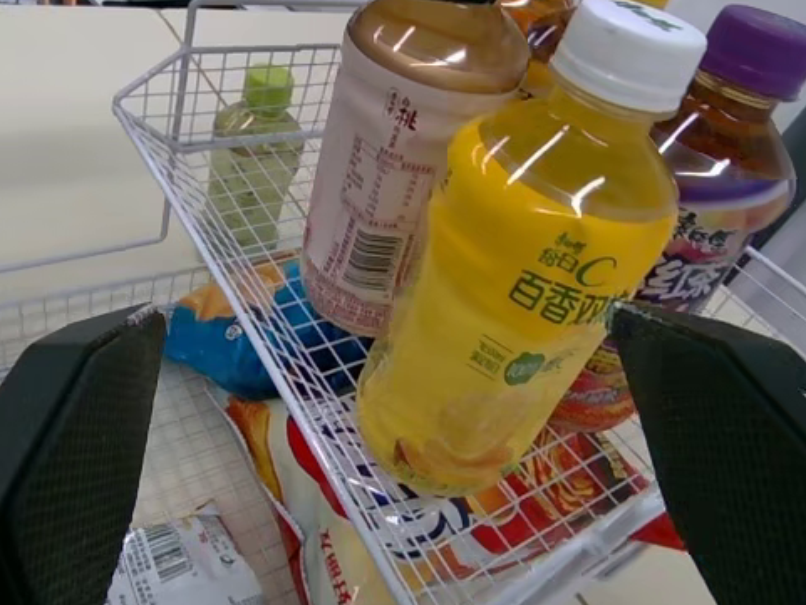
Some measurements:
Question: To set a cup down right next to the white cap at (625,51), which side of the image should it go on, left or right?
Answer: Right

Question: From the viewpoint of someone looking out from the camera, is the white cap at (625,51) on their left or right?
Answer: Right

